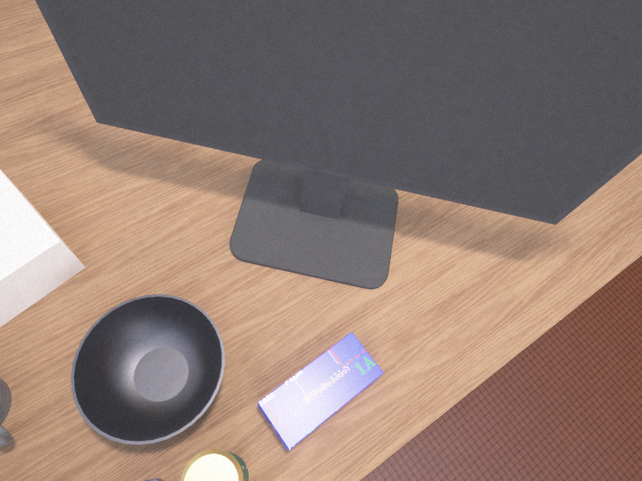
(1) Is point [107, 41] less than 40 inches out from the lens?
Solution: yes
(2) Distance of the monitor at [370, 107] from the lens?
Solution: 17.0 inches
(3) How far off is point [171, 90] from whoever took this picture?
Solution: 18.3 inches
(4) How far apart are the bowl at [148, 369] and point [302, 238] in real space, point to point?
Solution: 10.0 inches
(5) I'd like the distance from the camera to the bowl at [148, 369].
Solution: 21.4 inches
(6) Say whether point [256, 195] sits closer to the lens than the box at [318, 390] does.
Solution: no
